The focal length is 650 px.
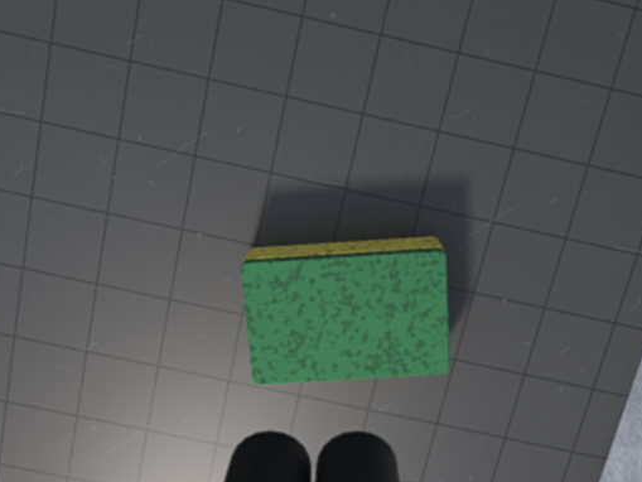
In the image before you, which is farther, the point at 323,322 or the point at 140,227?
the point at 140,227

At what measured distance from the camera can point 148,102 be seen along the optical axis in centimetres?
37.2

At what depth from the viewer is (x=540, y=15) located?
35.1cm

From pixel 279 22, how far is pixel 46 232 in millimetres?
185

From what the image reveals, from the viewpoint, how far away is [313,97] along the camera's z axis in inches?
14.46

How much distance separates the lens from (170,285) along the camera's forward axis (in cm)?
39.8

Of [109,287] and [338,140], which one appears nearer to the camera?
[338,140]

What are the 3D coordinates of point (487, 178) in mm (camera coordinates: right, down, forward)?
(97, -36, 374)

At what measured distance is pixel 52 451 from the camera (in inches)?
16.85

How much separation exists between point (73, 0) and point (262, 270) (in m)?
0.181

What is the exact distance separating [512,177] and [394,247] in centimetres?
8.2

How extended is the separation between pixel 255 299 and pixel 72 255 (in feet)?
0.391

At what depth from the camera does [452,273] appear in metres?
0.389

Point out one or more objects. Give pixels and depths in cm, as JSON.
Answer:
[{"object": "sponge", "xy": [347, 311], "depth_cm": 36.3}]

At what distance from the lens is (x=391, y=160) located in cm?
37.4

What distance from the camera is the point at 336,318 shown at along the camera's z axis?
36.4 cm

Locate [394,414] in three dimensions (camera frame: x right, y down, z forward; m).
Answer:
(0.046, 0.109, 0.413)
